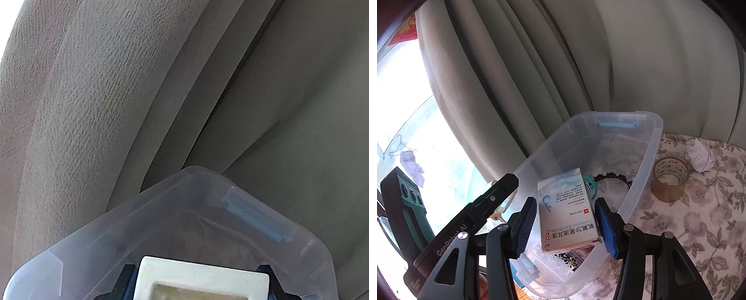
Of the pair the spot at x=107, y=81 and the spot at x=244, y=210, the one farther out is the spot at x=244, y=210.
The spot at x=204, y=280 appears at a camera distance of 8.9 centimeters.
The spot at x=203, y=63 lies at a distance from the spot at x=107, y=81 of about 10.7 centimeters.
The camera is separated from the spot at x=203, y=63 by 21.7 centimeters.
